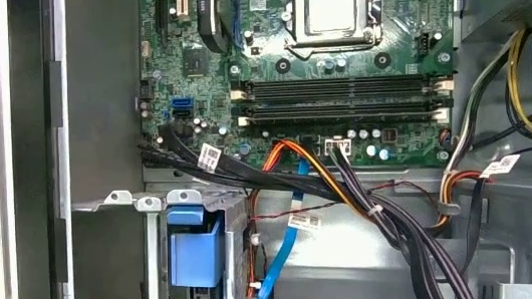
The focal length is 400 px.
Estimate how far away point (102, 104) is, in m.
0.264
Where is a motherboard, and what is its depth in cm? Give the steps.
Pixel: (312, 42)
Edge pixels: (141, 54), (453, 54)
Span in the image = 453 - 141 = 312 px
Physical span ≈ 24.5 cm
Depth = focal length * physical span / span in the image = 400 * 24.5 / 312 = 31.4 cm
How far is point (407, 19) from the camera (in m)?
0.299
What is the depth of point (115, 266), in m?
0.297
